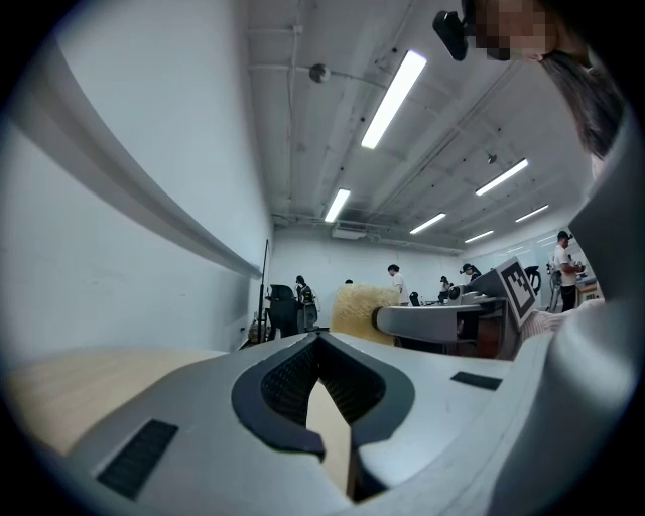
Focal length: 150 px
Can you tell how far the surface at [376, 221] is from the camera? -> around 410.3cm
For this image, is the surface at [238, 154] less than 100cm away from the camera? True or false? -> false
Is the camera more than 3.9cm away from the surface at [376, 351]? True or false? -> true
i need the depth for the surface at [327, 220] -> around 352.6cm
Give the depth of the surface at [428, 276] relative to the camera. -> around 459.6cm
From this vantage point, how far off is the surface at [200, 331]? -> around 103.3cm
